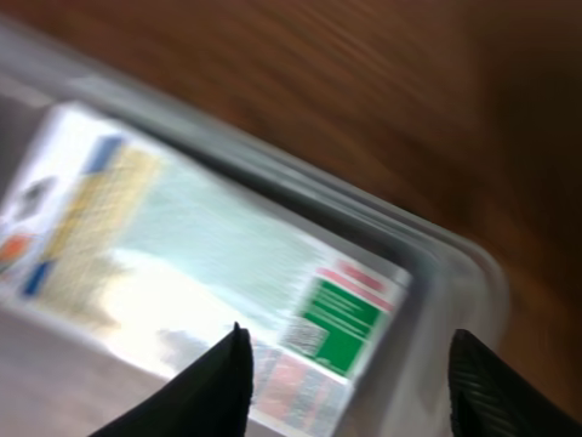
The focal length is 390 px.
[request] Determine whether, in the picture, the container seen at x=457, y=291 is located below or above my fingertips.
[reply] Above.
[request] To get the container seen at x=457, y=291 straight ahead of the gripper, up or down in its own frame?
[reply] Down.
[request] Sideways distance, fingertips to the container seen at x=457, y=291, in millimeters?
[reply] Right: 64 mm.
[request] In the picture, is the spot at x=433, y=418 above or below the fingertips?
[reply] Below.
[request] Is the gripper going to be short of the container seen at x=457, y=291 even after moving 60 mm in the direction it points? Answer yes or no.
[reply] Yes.
